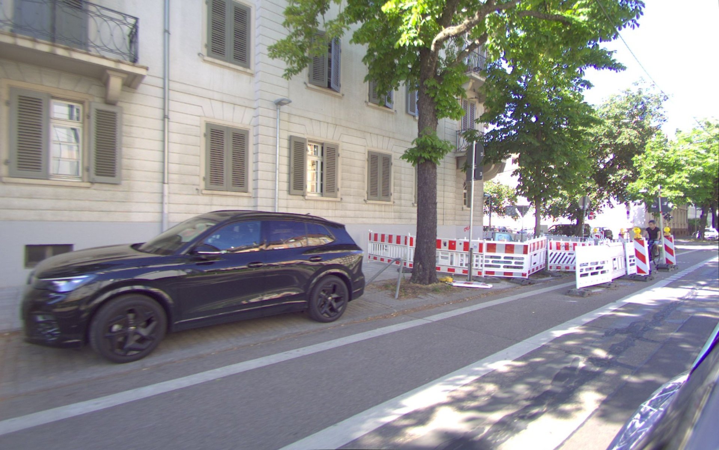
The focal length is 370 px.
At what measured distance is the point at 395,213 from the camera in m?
14.0

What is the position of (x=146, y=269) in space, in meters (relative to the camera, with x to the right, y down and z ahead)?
(-2.25, 0.51, 4.01)

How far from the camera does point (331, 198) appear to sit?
11.9 metres

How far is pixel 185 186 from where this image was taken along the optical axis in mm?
9279

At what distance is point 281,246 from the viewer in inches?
221

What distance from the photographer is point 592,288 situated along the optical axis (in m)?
9.04

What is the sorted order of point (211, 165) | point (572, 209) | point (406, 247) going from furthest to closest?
1. point (572, 209)
2. point (406, 247)
3. point (211, 165)

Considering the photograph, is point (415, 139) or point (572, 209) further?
point (572, 209)

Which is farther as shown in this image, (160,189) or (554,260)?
(554,260)

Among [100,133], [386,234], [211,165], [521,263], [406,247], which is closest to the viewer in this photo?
[100,133]

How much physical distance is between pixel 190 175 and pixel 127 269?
19.4ft

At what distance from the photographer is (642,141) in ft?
96.3

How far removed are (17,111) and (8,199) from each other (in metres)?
1.65

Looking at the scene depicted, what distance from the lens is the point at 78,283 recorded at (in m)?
3.72

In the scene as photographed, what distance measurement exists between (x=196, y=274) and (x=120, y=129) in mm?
5708

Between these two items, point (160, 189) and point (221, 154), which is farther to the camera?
point (221, 154)

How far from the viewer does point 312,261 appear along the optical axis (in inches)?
216

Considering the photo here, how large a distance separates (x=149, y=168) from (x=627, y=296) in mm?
11015

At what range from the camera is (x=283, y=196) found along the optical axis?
10.8m

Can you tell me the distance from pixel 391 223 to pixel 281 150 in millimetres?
5031

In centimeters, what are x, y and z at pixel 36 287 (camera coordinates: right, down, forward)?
(-325, 66, 380)

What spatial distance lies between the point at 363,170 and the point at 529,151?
5863 mm

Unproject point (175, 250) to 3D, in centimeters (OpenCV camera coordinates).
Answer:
(-213, 34, 440)
